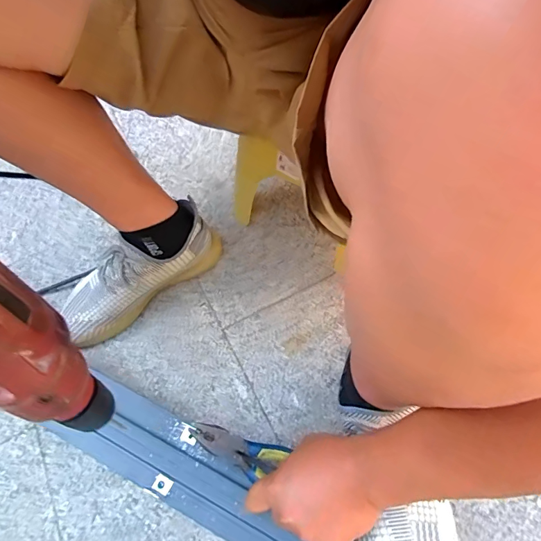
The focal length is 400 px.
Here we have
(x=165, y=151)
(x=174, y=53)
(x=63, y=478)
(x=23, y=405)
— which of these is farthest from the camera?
(x=165, y=151)

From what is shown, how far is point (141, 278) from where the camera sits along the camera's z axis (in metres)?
0.595

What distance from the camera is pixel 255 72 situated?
37.8cm

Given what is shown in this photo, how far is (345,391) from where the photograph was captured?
0.451m

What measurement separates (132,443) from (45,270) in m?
0.381

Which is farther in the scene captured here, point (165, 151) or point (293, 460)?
point (165, 151)

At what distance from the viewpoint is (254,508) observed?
1.386 ft

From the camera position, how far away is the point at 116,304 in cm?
60.1

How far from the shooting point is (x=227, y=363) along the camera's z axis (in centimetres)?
61.4

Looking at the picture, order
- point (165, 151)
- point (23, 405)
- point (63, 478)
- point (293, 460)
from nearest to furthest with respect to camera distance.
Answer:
point (23, 405), point (293, 460), point (63, 478), point (165, 151)

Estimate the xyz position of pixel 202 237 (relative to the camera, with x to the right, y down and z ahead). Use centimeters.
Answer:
(-10.8, -5.2, 63.4)

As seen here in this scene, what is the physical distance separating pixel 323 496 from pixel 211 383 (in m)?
0.271

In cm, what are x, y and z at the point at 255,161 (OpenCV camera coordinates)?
(-2.4, -17.5, 64.3)

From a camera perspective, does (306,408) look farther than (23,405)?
Yes

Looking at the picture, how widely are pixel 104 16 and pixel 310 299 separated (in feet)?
1.518

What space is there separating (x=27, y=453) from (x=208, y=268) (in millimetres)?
375

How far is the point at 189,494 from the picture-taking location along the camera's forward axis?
470 millimetres

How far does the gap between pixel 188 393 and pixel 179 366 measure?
0.147 feet

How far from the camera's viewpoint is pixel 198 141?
0.854 metres

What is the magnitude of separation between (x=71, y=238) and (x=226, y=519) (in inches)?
21.56

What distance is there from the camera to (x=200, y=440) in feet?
1.556

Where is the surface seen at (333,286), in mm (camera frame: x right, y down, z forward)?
(106, 26, 668)
